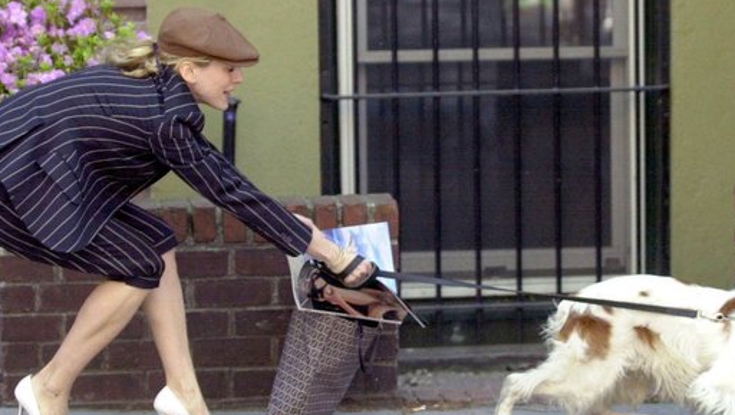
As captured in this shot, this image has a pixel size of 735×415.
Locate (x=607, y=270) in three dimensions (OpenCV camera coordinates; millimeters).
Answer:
(1095, 288, 16656)

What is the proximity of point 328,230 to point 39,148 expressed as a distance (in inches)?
73.5

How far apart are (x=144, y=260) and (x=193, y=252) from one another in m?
1.82

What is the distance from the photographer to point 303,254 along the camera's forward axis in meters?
11.8

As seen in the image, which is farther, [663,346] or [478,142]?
[478,142]

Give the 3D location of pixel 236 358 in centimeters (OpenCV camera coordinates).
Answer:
(-49, 57, 1378)

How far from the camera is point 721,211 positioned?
643 inches

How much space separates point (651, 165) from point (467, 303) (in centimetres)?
106

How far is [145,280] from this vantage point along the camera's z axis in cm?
1191

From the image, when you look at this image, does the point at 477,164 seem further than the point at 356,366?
Yes

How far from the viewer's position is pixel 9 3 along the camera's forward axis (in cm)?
1402

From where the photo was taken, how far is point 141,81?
1168 cm

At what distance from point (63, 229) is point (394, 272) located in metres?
1.54

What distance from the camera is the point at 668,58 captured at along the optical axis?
1610 centimetres

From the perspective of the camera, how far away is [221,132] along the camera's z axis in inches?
617

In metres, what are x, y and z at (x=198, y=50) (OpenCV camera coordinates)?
(-0.53, -0.49, 11.58)

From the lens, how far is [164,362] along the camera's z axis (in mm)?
12311

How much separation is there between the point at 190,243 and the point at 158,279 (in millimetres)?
1667

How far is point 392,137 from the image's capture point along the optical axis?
16.2 meters

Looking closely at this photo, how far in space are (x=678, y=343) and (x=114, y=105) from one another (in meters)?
2.20
